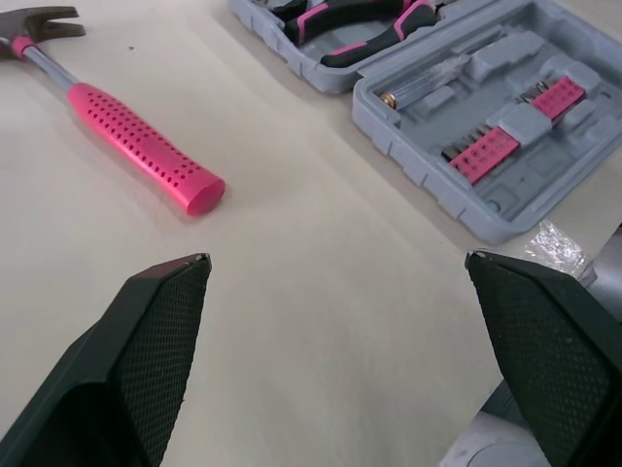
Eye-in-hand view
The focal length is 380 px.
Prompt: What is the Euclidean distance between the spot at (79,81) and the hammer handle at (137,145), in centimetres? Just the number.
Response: 7.3

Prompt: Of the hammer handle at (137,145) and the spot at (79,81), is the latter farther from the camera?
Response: yes

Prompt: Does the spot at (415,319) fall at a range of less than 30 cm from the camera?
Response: yes

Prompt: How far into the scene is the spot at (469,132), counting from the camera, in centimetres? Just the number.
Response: 21.7

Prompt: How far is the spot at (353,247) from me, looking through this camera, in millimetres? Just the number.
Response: 185

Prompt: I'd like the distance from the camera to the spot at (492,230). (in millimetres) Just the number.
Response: 179

